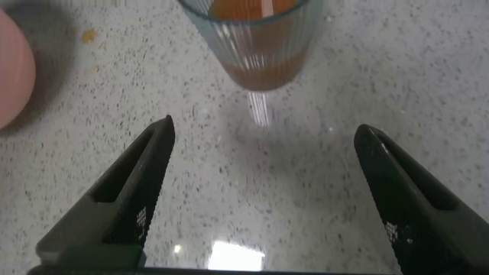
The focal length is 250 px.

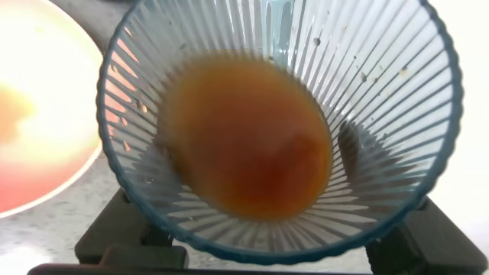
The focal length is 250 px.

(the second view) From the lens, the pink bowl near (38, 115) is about 19.5 centimeters away.
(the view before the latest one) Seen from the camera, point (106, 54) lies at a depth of 24.5 centimeters.
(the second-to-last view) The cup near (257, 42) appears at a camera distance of 13.6 centimeters.
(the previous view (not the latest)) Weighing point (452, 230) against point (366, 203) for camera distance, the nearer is point (452, 230).
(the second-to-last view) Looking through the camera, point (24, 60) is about 21.3 centimeters away.
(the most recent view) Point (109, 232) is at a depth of 7.1 centimeters.
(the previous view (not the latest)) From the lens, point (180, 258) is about 20.2 centimeters away.
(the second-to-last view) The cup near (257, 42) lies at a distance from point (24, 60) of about 21.2 centimeters.
